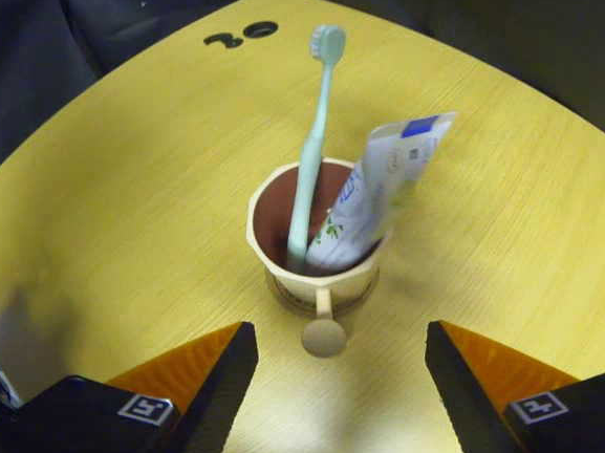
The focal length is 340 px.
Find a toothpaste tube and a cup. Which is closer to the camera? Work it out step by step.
Toothpaste tube: at (401, 144), depth ≈ 12.6 cm
Cup: at (321, 294), depth ≈ 15.9 cm
Comparison: 12.6 < 15.9
Answer: toothpaste tube
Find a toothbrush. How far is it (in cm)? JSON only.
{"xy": [330, 37], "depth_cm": 14.8}
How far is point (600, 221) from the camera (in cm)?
27.9
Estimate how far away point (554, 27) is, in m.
0.275
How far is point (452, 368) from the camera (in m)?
0.101
